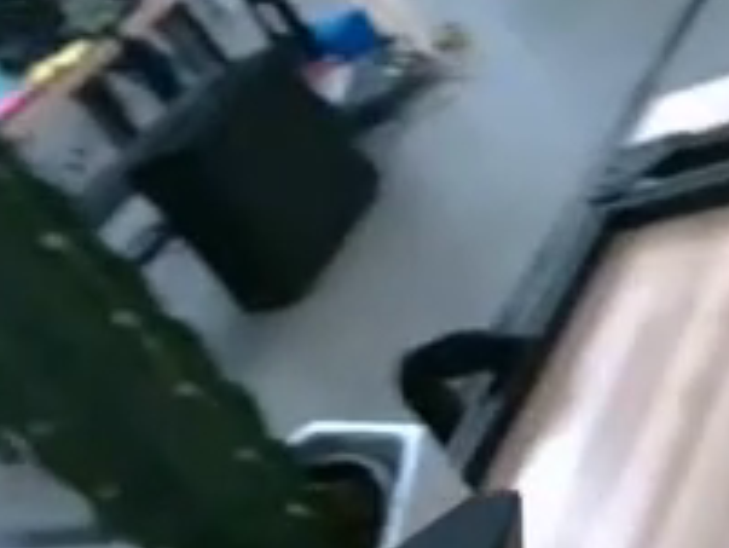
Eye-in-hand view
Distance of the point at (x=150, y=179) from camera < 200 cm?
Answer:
no
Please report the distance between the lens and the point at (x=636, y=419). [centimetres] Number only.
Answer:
63.7
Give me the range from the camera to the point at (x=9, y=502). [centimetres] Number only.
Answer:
372.3
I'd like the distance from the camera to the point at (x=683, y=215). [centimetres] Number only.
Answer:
78.2
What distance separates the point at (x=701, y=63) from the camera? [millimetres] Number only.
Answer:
3257
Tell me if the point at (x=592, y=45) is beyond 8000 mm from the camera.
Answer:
no
